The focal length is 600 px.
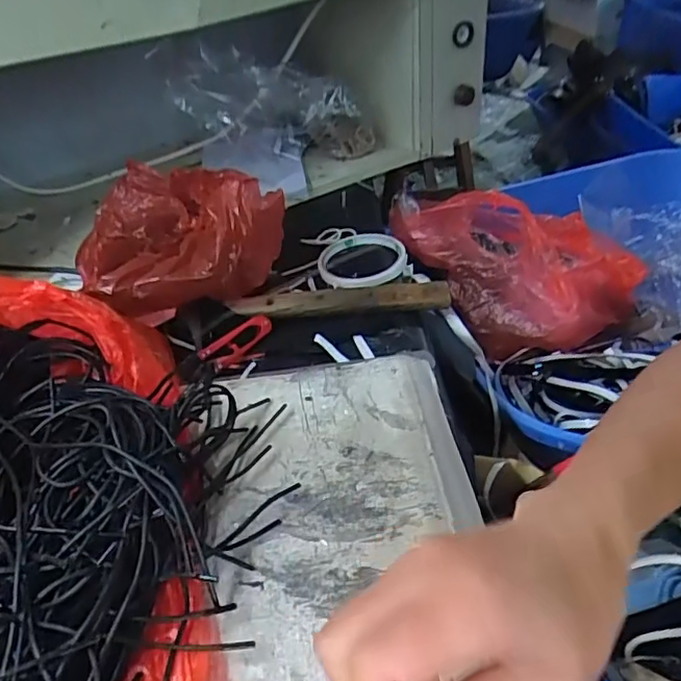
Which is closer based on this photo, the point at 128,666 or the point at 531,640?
the point at 531,640

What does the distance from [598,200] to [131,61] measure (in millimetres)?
700

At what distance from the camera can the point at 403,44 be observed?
0.743 meters

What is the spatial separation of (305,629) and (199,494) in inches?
3.93

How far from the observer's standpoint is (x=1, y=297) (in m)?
0.364

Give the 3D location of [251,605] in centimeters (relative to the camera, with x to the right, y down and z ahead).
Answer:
(-4.5, 13.5, 30.3)

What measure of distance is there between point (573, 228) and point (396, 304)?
0.363 meters

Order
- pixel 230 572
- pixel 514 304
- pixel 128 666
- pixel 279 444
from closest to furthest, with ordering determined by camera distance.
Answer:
pixel 128 666
pixel 230 572
pixel 279 444
pixel 514 304

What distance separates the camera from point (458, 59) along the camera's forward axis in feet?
2.305

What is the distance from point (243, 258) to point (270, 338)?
0.231ft

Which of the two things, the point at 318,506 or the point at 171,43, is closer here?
the point at 318,506

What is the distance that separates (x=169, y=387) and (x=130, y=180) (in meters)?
0.297

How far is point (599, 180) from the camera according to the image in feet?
3.034

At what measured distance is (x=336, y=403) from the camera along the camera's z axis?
406 millimetres

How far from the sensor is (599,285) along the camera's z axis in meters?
0.749

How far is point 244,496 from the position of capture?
357 mm

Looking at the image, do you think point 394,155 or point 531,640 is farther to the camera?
point 394,155

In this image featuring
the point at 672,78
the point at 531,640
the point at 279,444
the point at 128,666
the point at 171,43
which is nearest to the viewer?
the point at 531,640

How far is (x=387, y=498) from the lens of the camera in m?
0.345

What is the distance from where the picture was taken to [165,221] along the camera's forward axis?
59.7 cm

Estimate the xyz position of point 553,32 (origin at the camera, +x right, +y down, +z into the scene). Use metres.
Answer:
(0.845, -1.221, 2.364)

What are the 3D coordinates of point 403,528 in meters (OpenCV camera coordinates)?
(0.035, 0.104, 0.329)

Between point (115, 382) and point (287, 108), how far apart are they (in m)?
0.460
